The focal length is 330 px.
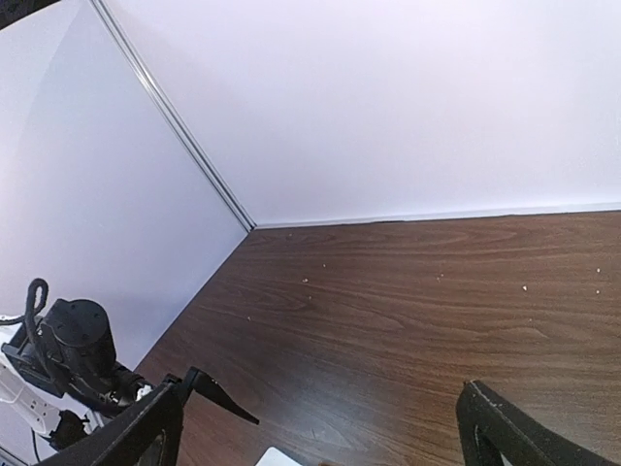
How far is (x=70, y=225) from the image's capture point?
2.176ft

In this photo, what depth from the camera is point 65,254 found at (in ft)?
2.130

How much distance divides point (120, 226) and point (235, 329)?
1.404 feet

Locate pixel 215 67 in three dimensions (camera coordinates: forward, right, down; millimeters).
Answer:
(684, -232, -382)

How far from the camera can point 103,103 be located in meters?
0.723

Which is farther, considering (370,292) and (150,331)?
(150,331)

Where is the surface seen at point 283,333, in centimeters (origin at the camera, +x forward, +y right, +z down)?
(56.6, -5.5, 18.3)

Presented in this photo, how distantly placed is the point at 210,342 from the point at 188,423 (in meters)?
0.195

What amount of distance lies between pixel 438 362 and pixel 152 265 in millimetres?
752

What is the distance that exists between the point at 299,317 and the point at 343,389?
0.188 m

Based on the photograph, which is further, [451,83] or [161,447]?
[451,83]

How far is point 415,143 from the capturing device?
0.562 m

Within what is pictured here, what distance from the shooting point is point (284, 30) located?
0.537m

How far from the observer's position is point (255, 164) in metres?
0.851

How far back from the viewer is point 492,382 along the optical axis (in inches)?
12.36

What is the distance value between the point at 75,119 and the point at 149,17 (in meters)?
0.331

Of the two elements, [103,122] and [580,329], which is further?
[103,122]

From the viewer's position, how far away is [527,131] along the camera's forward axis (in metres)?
0.427

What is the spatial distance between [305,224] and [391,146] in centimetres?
34.2

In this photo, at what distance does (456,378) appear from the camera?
0.346m

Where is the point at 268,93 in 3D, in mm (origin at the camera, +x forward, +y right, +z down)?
(664, -100, -295)

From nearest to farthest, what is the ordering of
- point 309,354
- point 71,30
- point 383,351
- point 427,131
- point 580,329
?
point 580,329 < point 383,351 < point 309,354 < point 427,131 < point 71,30

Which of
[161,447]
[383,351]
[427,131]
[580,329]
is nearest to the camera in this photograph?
[161,447]
